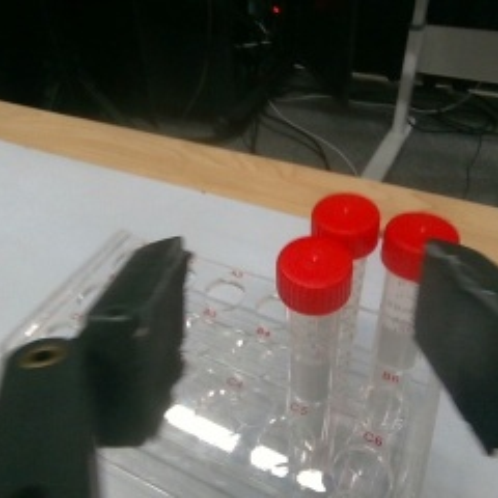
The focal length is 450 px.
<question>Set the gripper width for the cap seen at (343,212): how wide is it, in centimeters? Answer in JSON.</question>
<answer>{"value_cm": 2.0}</answer>
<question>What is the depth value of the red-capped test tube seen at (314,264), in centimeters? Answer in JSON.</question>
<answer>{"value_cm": 12.1}</answer>
